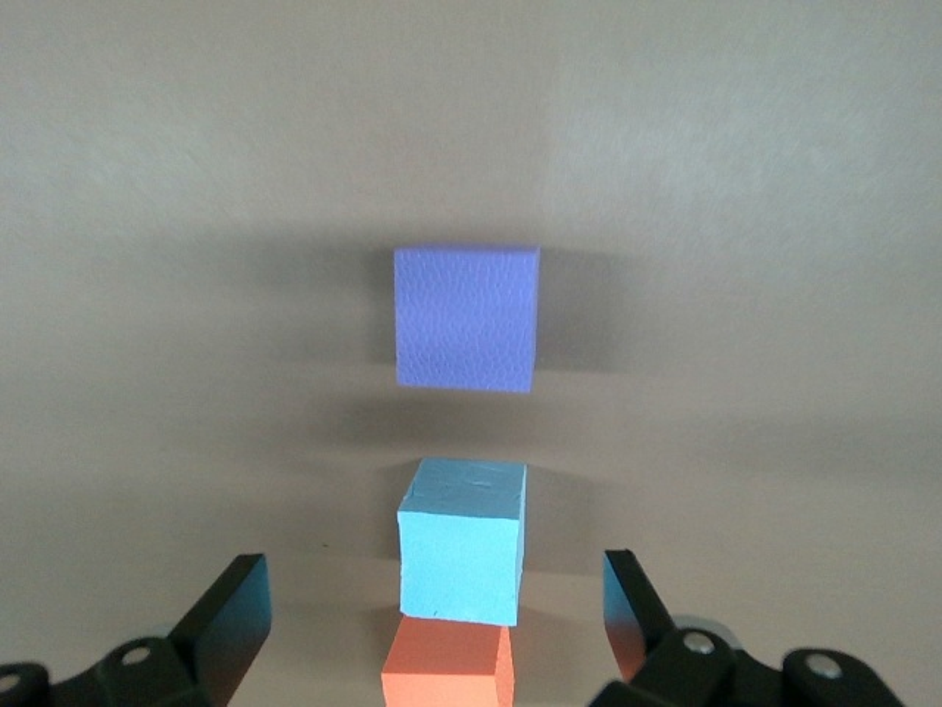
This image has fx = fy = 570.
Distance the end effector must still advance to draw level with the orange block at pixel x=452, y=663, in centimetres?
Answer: Roughly 12.4 centimetres.
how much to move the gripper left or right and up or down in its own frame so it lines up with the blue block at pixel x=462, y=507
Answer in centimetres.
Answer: 0.6 centimetres to the right, then 2.7 centimetres down.
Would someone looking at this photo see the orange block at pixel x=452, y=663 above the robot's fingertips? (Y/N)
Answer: N.
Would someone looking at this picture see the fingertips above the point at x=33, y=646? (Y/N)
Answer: Y.
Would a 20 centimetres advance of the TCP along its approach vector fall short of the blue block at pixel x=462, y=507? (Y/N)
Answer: N
